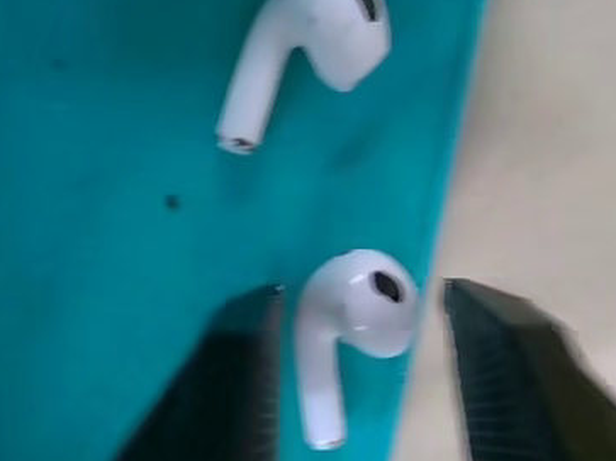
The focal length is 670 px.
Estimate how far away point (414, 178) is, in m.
0.12
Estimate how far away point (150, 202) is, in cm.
10.8
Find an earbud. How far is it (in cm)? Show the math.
Pixel: (358, 300)
Edge pixels: (299, 399), (395, 261)
Size in the image = √((395 − 299)² + (399 − 261)²) = 168 px
Physical size ≈ 2.9 cm
Distance from the camera = focal length × physical size / size in the image = 670 × 2.9 / 168 = 11.6 cm
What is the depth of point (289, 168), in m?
0.12
